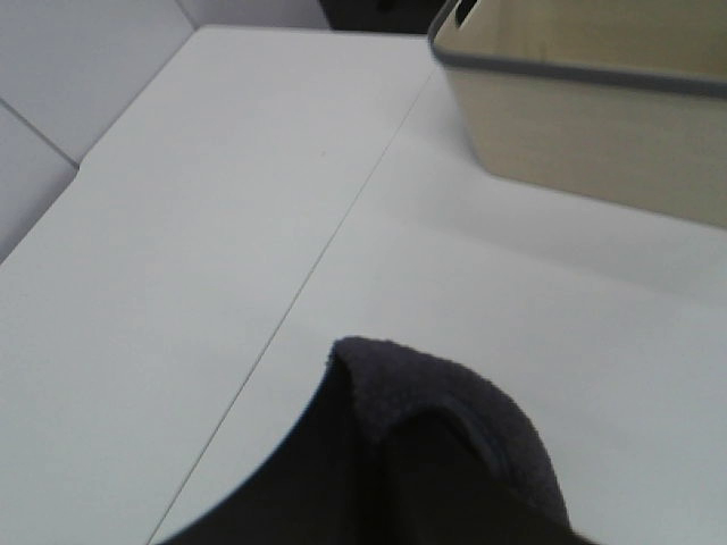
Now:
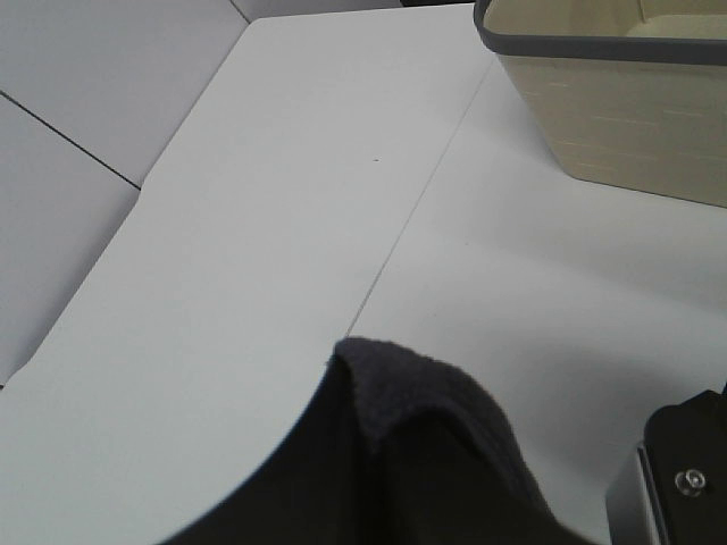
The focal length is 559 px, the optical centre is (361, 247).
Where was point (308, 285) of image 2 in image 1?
[257, 258]
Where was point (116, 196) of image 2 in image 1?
[52, 173]
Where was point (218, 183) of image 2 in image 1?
[164, 166]
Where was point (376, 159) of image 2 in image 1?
[323, 154]
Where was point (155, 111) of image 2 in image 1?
[99, 95]
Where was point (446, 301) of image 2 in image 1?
[385, 271]
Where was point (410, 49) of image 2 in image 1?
[355, 64]
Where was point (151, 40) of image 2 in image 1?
[103, 26]
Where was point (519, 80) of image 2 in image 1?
[461, 87]
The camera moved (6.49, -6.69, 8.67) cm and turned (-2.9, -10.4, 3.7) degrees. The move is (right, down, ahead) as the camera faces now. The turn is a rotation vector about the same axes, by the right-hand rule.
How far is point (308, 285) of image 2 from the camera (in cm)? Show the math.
In image 1: (257, 258)
Lens distortion: small
Corrected for the turn = (257, 258) rotated by (2.9, 10.4, -3.7) degrees = (360, 233)
Shift in x = 360 − 308 = 52 px
Pixels from centre = 360 − 361 = -1 px
Depth = (focal length × move right − pixels from centre × move ahead) / shift = (559 × 6.49 − (-1) × 8.67) / 52 = (3627.91 − (-8.67)) / 52 = 3636.58 / 52 = 69.9 cm
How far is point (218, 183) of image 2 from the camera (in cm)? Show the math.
In image 1: (164, 166)
Lens distortion: small
Corrected for the turn = (164, 166) rotated by (2.9, 10.4, -3.7) degrees = (266, 150)
Shift in x = 266 − 218 = 48 px
Pixels from centre = 266 − 361 = -95 px
Depth = (focal length × move right − pixels from centre × move ahead) / shift = (559 × 6.49 − (-95) × 8.67) / 48 = (3627.91 − (-823.65)) / 48 = 4451.56 / 48 = 92.7 cm
